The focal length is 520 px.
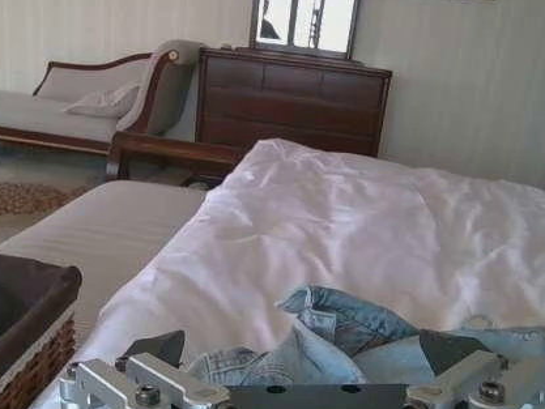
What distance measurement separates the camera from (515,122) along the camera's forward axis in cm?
350.5

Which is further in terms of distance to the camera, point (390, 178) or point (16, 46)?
point (16, 46)

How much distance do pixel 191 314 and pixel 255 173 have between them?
2.432 ft

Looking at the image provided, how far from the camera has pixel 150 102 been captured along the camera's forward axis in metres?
2.977

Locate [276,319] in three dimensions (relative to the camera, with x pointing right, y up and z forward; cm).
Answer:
(0.5, -14.2, 63.2)

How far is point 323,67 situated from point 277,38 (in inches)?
22.18

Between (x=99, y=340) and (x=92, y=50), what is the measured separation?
3.537 m

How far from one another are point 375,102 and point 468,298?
2479mm

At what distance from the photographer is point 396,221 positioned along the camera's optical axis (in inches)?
40.96

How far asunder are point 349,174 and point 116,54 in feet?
8.920

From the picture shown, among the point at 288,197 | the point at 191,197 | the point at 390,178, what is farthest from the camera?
the point at 191,197

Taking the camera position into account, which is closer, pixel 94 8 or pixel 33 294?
pixel 33 294

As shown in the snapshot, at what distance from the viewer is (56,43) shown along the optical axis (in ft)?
11.962

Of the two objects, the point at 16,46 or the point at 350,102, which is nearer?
the point at 350,102

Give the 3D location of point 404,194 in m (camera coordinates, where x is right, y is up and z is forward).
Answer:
(0.327, 0.026, 1.275)

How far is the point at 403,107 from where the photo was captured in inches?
139.91

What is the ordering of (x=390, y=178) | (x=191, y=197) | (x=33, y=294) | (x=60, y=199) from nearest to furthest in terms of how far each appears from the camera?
(x=33, y=294) → (x=390, y=178) → (x=191, y=197) → (x=60, y=199)

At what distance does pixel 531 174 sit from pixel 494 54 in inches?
34.43

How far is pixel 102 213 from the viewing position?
1.414 metres

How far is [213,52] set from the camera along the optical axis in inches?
122.71

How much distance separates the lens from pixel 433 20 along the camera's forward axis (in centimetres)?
338.3

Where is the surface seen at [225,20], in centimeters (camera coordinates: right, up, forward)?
(-31.5, 123.8, 350.0)

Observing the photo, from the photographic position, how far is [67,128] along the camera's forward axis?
302.6 cm
